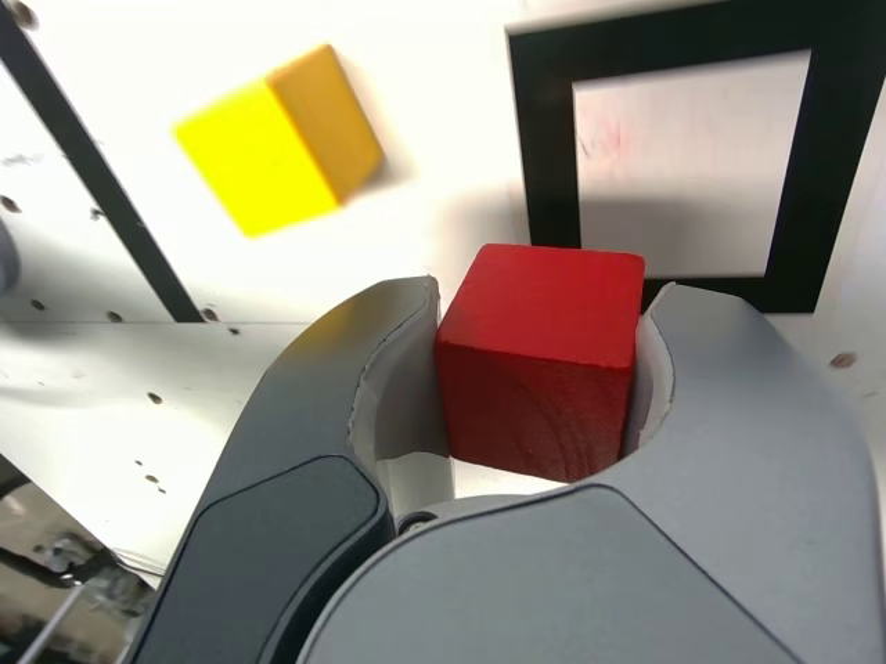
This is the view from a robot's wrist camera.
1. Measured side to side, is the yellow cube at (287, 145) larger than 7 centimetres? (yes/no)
No
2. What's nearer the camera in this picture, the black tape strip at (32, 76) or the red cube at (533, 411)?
The red cube
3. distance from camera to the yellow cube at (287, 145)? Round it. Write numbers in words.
Fifteen centimetres
